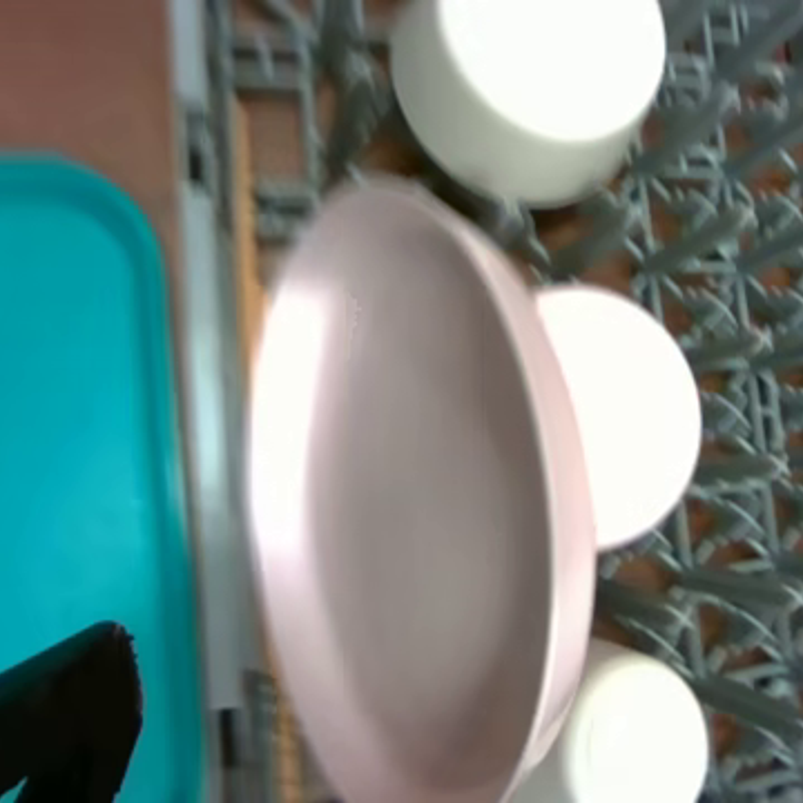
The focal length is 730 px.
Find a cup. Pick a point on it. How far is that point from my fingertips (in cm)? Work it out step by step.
Where the fingertips would meet: at (478, 664), depth ≈ 9.5 cm
Cup: at (527, 76), depth ≈ 27.7 cm
Ahead = object depth − fingertip depth = 27.7 − 9.5 = 18.2 cm
Right of the fingertips ≈ 1.9 cm
Down from the fingertips ≈ -15.8 cm
Distance = √(ahead² + right² + down²) = √(18.2² + 1.9² + (-15.8)²) = 24.2 cm
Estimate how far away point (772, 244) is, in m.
0.35
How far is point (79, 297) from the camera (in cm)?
30.5
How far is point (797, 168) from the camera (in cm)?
40.2
